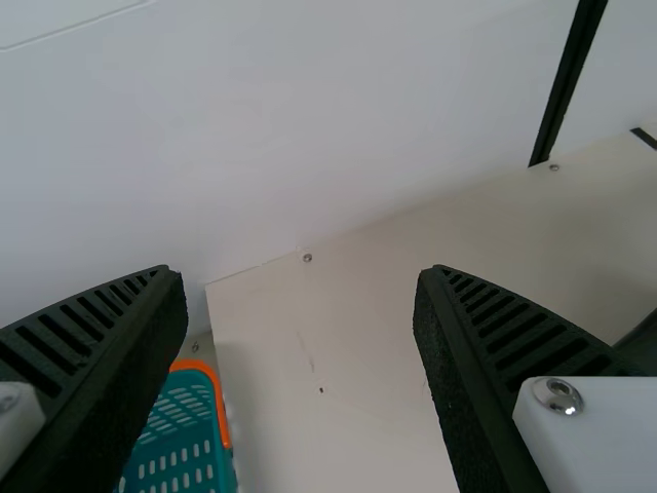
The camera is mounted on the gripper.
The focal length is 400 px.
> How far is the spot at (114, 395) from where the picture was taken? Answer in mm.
It's 77 mm away.
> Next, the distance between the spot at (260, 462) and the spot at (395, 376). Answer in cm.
Just about 20.0 cm.
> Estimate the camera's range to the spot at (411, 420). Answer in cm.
About 48.8 cm.
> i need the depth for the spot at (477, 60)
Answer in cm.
The camera is 48.4 cm from the spot at (477, 60).
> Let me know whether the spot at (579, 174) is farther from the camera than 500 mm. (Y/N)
Y
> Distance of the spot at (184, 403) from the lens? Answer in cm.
Depth: 59.8 cm.
